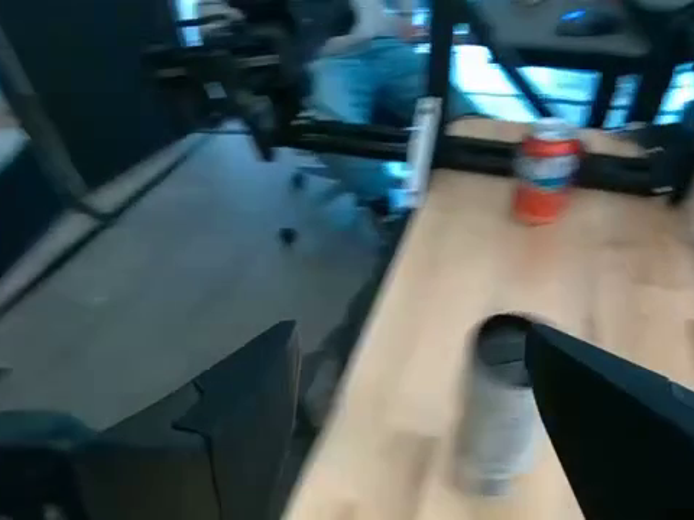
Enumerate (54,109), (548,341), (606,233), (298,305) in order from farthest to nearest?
(54,109), (298,305), (606,233), (548,341)

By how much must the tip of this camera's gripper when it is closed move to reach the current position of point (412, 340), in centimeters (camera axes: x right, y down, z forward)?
(4.9, 6.3, 36.5)

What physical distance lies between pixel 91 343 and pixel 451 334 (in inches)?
59.97

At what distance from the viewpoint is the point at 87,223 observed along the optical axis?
2.15m

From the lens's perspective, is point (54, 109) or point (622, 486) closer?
point (622, 486)

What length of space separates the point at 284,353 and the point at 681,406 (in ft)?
0.21

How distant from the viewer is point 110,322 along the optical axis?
5.590 ft

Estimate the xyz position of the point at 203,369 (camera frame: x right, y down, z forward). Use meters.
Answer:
(-0.452, 0.346, 1.519)

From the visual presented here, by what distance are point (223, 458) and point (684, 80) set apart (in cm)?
109.7

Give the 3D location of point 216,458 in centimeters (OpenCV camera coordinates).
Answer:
(-1.7, 2.6, 6.3)

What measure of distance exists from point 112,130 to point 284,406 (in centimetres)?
243.4

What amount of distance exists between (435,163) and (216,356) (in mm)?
1117

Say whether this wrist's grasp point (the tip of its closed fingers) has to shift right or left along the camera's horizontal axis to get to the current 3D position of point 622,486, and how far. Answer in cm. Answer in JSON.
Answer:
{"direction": "right", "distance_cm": 2.5}

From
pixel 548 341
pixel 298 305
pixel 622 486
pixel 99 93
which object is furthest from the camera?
pixel 99 93

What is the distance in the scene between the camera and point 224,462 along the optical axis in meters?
0.07

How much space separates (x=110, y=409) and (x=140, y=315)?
379 mm

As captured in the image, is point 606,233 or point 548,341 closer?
point 548,341

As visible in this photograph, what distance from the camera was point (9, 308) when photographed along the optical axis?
5.908 feet

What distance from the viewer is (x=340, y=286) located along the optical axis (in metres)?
1.76

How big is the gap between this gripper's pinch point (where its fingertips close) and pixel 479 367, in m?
0.17

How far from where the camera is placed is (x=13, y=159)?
5.904 ft

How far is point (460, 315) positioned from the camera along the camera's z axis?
0.49 m

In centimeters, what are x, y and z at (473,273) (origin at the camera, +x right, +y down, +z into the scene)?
(14.8, 1.6, 53.5)

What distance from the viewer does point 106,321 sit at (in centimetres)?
170.6

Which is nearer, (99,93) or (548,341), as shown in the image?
(548,341)

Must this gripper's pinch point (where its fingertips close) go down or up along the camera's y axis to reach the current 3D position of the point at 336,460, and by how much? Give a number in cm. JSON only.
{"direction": "down", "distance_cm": 14.7}

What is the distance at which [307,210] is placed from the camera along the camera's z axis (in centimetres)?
213.9
